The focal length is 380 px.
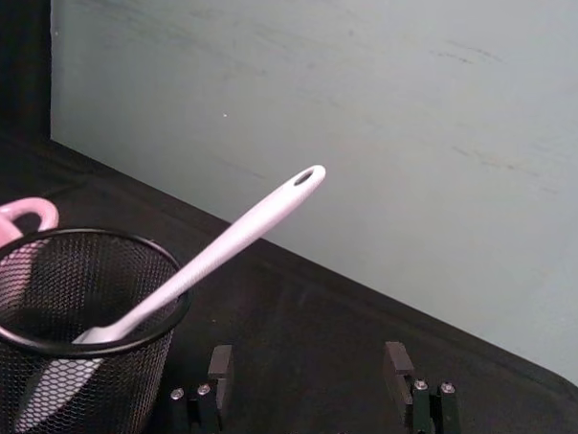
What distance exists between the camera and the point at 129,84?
771 millimetres

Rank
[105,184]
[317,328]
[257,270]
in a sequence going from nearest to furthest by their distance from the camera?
[317,328] → [257,270] → [105,184]

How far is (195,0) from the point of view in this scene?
2.209ft

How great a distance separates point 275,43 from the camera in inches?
26.02

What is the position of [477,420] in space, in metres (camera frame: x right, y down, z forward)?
(0.159, 0.172, 0.319)

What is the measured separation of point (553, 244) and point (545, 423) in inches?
16.02

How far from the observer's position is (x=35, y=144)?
460 mm

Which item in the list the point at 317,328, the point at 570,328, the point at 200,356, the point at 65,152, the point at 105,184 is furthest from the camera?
the point at 570,328

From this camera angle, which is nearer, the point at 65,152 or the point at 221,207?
the point at 65,152

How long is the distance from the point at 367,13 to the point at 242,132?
30.2cm

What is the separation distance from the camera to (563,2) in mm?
534

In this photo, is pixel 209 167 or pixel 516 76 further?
pixel 209 167

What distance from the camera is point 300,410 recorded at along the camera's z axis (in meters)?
0.278

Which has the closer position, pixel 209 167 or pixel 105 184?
pixel 105 184

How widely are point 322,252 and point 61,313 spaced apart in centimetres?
59.4

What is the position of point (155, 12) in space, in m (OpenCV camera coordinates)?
(-0.252, -0.385, 0.702)

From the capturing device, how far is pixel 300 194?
0.569ft

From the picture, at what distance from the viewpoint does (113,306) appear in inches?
9.24

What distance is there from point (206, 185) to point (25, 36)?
0.455 metres

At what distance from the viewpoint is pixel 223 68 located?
702 millimetres

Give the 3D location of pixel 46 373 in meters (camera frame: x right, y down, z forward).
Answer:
(-0.096, 0.062, 0.147)

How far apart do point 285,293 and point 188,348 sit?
0.114 metres

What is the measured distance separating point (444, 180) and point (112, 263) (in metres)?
0.587
